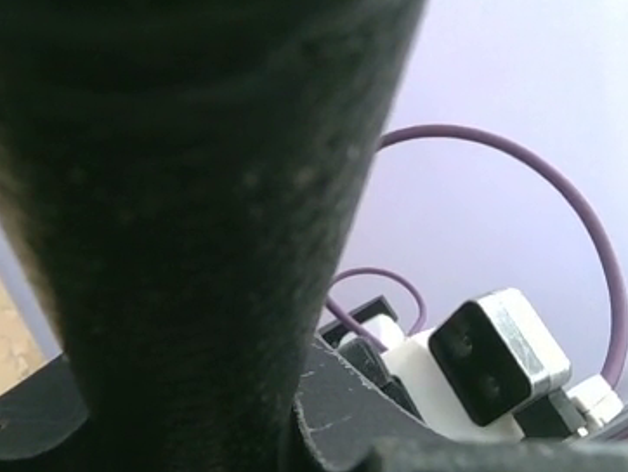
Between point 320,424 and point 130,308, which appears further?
point 320,424

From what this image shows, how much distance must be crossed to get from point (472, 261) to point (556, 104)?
0.713 ft

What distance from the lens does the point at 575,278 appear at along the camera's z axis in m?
0.863

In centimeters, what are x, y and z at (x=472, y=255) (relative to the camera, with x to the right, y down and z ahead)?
(19.8, 2.4, 87.5)

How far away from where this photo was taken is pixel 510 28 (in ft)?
2.779

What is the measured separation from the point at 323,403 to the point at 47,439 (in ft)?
0.105

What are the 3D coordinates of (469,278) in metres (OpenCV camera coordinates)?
(0.193, 0.052, 0.878)

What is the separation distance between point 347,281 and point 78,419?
81.8cm

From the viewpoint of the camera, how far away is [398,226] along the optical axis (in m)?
0.883

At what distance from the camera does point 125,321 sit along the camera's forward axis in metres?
0.048

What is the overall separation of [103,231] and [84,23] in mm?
13

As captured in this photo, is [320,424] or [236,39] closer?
[236,39]

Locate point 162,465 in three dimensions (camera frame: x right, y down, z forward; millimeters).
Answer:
(-16, 25, 73)

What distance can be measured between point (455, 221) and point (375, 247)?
105 mm

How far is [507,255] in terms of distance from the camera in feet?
2.856

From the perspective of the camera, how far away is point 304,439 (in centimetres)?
6.8

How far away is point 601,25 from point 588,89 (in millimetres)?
79

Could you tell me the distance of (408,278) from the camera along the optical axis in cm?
88.6

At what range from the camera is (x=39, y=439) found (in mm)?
66

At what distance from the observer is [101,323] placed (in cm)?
4.9

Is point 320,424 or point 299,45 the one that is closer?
point 299,45
